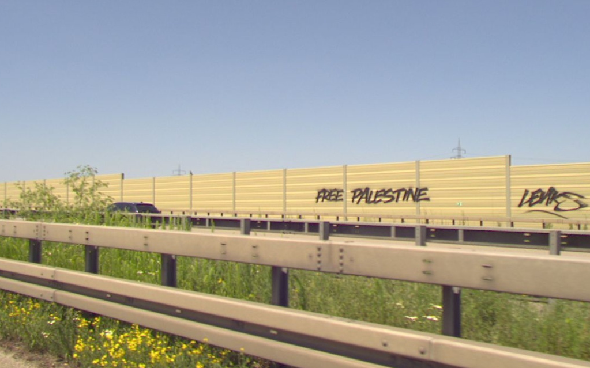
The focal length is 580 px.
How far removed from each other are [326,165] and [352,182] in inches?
87.0

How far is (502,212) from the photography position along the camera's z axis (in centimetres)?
2783

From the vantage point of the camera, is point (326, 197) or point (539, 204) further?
point (326, 197)

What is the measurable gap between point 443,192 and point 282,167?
1172 centimetres

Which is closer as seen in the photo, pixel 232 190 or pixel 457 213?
pixel 457 213

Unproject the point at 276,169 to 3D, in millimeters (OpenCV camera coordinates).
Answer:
(-1210, -920, 38211)

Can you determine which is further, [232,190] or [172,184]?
[172,184]

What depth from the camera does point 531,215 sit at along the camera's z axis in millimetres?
26857

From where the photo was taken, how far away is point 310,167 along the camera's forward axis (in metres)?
36.2

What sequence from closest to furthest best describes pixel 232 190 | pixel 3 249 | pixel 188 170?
pixel 3 249 < pixel 232 190 < pixel 188 170

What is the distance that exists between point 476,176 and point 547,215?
12.8 ft

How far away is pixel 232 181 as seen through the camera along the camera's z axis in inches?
1620

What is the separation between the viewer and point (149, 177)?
4824 centimetres

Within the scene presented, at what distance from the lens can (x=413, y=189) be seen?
1225 inches

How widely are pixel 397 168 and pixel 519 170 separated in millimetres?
6864

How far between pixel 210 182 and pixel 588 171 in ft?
85.6

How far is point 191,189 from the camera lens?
146 ft

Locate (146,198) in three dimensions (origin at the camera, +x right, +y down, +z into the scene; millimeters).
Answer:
(-12471, 1184, 48579)

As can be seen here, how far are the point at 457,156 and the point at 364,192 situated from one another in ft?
20.2

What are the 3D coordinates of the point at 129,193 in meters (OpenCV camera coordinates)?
(-14.35, 0.82, 50.31)

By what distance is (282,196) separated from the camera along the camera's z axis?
37.7 metres

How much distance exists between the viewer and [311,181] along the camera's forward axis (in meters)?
36.2

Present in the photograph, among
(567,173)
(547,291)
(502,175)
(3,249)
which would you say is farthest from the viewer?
(502,175)
